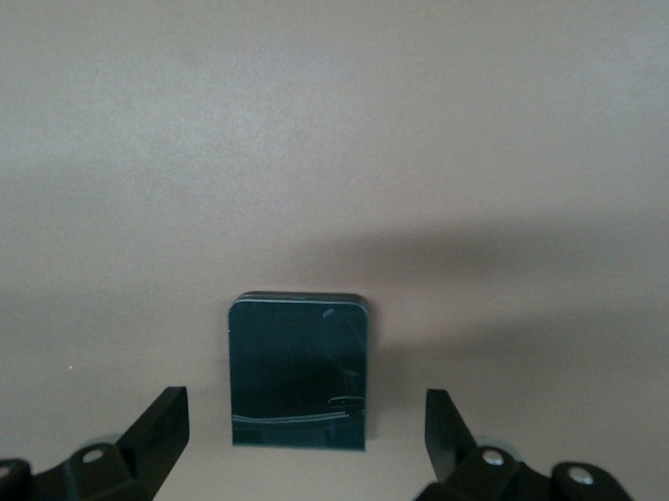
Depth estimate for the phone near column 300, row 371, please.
0.21 m.

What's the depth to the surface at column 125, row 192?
0.21 m.

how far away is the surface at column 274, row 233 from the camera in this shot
0.21 m.

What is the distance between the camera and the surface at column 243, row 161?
0.21 m.

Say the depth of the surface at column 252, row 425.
0.21 m.

